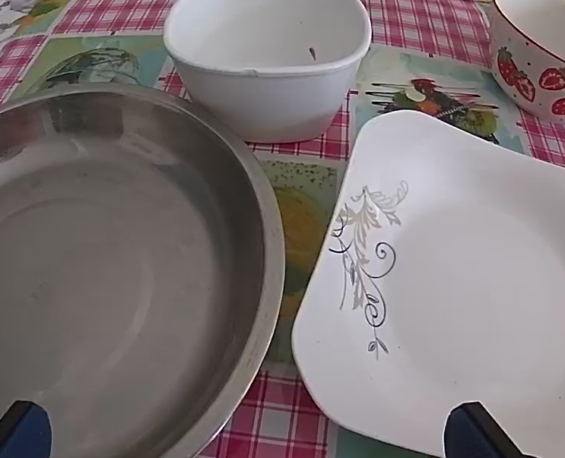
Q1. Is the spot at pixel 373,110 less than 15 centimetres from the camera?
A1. No

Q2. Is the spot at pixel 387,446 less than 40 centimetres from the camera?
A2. Yes

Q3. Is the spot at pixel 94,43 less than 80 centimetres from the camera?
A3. Yes

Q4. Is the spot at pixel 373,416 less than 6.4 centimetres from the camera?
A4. No

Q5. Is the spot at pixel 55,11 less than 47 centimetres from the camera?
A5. Yes

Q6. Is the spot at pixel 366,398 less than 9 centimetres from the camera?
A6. No

